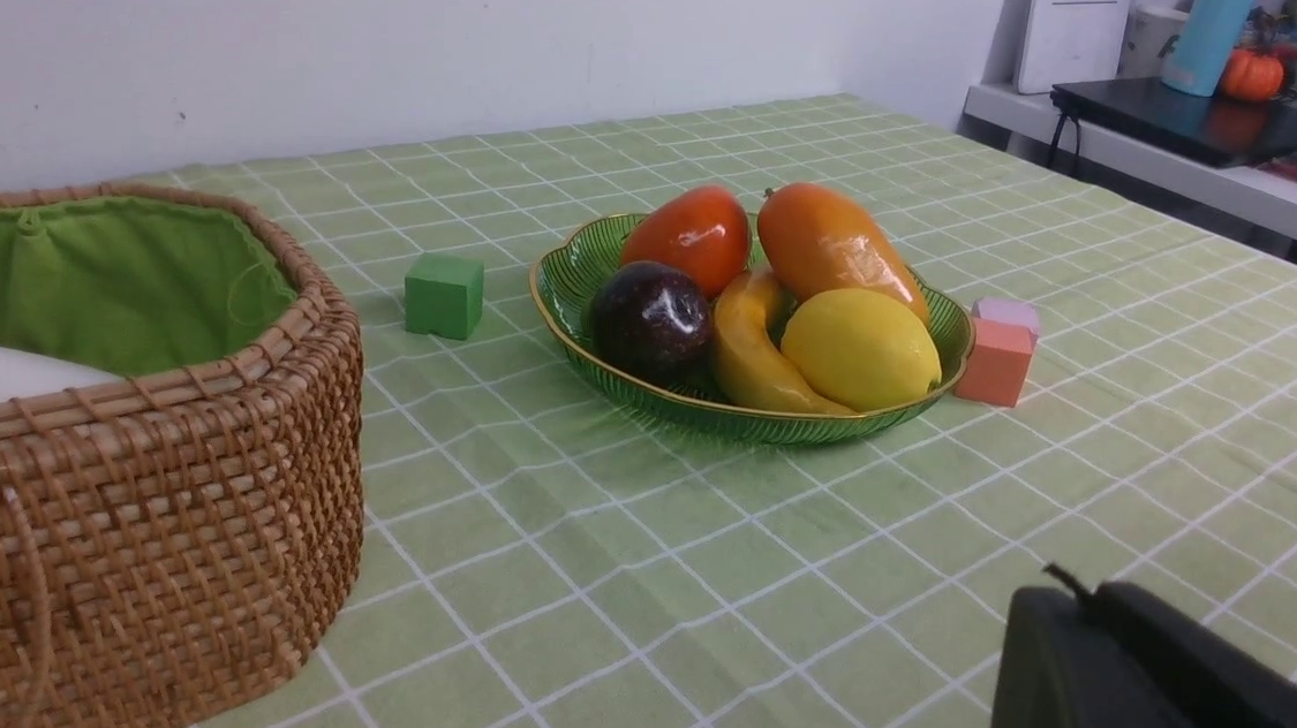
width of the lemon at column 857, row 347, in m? The lemon at column 857, row 347: about 0.064 m.
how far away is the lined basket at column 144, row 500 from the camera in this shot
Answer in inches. I'd say 11.5 in.
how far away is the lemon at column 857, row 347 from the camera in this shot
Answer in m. About 0.527 m from the camera.
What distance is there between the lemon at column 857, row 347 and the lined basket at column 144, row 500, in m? Roughly 0.340 m.
